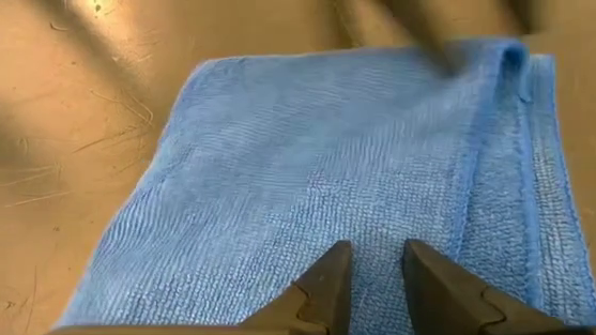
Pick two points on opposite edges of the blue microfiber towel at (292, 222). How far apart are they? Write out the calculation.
Physical span ~ 16.5 cm
Edges: (103, 237), (571, 202)
Span in pixels = sqrt((571 - 103)**2 + (237 - 202)**2) = 469 px
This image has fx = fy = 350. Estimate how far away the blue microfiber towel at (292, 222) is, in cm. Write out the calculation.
Depth = focal length * physical span / span in pixels = 350 * 16.5 / 469 = 12.3 cm
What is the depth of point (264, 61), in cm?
15.9
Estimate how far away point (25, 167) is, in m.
0.176
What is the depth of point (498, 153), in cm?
11.8
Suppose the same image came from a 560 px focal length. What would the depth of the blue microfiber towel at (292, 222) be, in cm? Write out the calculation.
Depth = focal length * physical span / span in pixels = 560 * 16.5 / 469 = 19.7 cm
